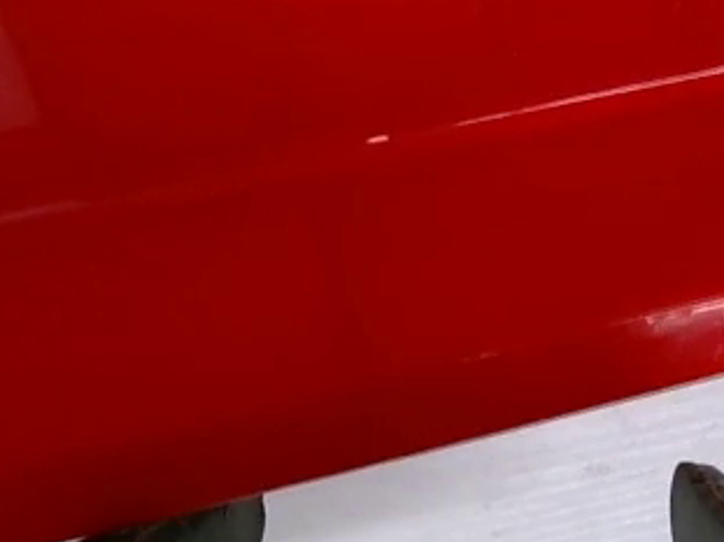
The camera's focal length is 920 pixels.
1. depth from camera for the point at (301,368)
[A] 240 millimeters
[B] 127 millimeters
[B] 127 millimeters
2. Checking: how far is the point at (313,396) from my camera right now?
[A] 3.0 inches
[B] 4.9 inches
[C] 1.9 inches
[B] 4.9 inches
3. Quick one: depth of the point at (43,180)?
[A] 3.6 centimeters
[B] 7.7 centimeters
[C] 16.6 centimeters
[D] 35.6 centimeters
[C] 16.6 centimeters
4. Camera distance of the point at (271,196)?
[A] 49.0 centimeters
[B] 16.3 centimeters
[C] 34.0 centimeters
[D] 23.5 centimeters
[B] 16.3 centimeters
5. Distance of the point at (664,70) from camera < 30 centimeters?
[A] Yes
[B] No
[A] Yes
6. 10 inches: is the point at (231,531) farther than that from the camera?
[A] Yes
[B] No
[B] No
